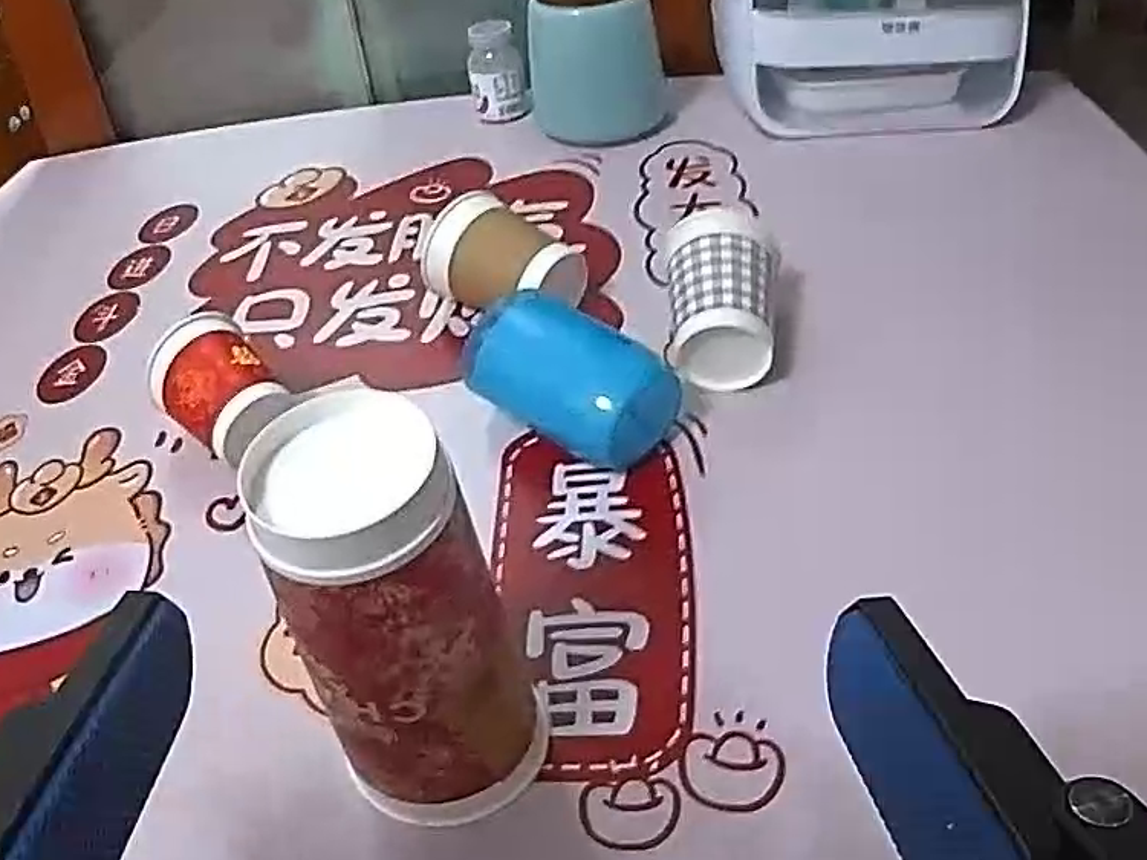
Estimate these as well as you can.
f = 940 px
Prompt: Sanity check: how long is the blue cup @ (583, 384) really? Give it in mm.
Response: approximately 119 millimetres

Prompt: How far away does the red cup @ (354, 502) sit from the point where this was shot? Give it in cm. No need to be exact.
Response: approximately 27 centimetres

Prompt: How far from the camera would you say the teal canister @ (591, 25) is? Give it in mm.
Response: approximately 716 millimetres

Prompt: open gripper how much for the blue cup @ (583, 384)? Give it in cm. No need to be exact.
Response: approximately 7 centimetres

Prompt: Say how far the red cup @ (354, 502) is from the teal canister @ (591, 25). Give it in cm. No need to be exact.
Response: approximately 56 centimetres

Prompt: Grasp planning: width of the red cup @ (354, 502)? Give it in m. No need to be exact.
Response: approximately 0.07 metres

